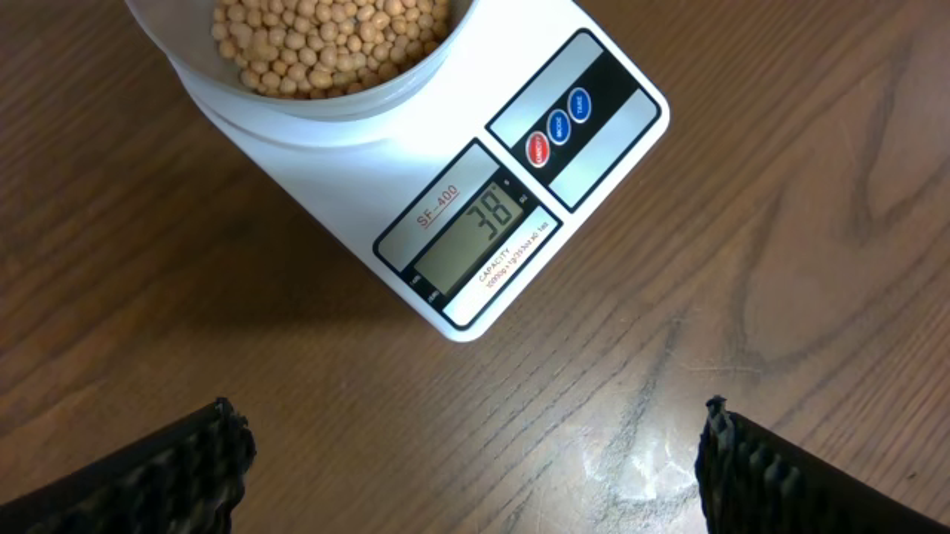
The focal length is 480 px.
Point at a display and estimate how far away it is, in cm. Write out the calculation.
Position in the image: (490, 217)
Opposite edges: (429, 280), (510, 197)
Span in the image = √((510 - 429)² + (280 - 197)²) = 116 px
Actual span ≈ 5.1 cm
Distance = focal length × actual span / span in the image = 480 × 5.1 / 116 = 21.1 cm
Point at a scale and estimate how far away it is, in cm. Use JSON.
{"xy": [453, 184], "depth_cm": 21.2}
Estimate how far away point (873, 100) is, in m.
0.250
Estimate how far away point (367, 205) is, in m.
0.207
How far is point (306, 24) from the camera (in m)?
0.180
